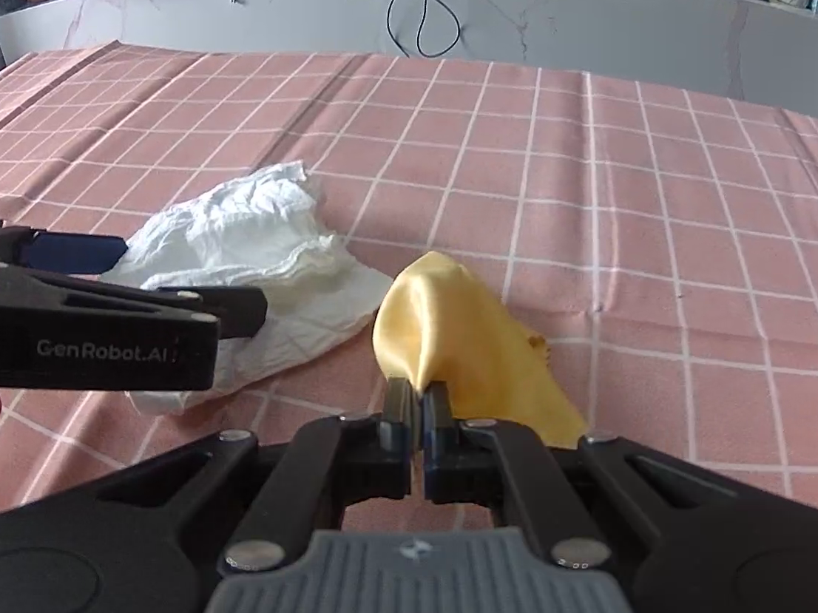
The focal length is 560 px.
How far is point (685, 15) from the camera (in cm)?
110.9
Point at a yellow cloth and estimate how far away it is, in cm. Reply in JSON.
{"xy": [450, 328], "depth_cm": 15.4}
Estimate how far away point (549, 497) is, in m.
0.07
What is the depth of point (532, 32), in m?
1.25
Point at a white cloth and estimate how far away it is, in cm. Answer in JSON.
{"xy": [251, 247], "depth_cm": 21.4}
